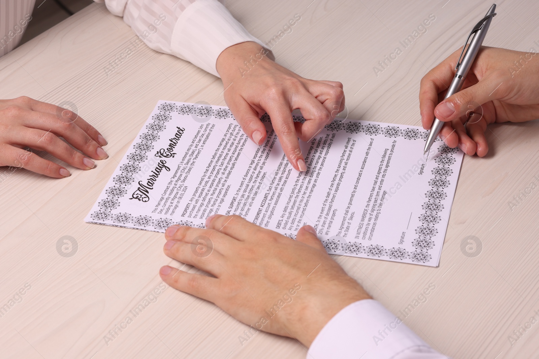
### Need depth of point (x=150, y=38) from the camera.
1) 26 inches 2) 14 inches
1) 26 inches

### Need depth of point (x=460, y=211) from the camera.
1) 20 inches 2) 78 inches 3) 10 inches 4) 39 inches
1) 20 inches

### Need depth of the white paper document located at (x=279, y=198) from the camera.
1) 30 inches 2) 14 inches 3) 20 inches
3) 20 inches

